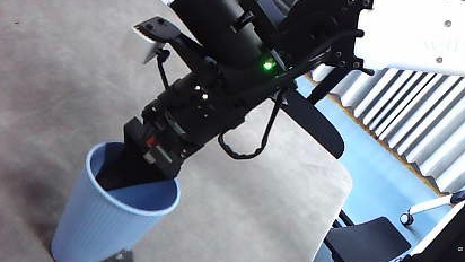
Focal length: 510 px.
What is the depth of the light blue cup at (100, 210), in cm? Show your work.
Physical size ≈ 6.7 cm
Endpoints: (72, 192), (140, 236)
Apparent size = √((140 − 72)² + (236 − 192)²) = 81 px
Depth = focal length × physical size / apparent size = 510 × 6.7 / 81 = 42.2 cm
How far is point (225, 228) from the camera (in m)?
0.633
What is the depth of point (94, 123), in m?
0.616
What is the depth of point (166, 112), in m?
0.429
